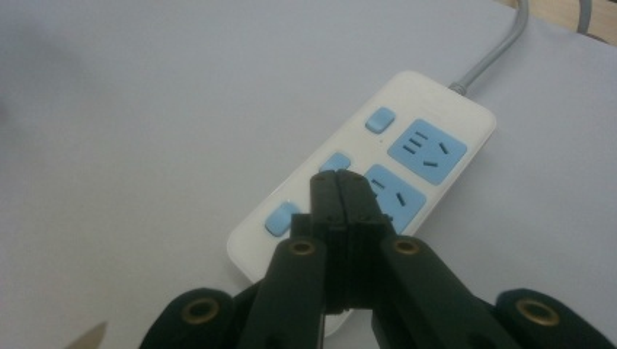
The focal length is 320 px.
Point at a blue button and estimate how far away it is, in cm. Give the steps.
Location: (280, 218)
Endpoints: (269, 231), (294, 207)
Span in pixels = √((294 - 269)² + (231 - 207)²) = 35 px
True span ≈ 1.8 cm
Depth = focal length × true span / span in pixels = 320 × 1.8 / 35 = 16.5 cm
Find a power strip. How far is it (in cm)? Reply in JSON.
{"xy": [408, 141], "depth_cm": 18.5}
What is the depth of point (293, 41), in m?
0.278
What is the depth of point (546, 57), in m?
0.255
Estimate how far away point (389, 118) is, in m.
0.193
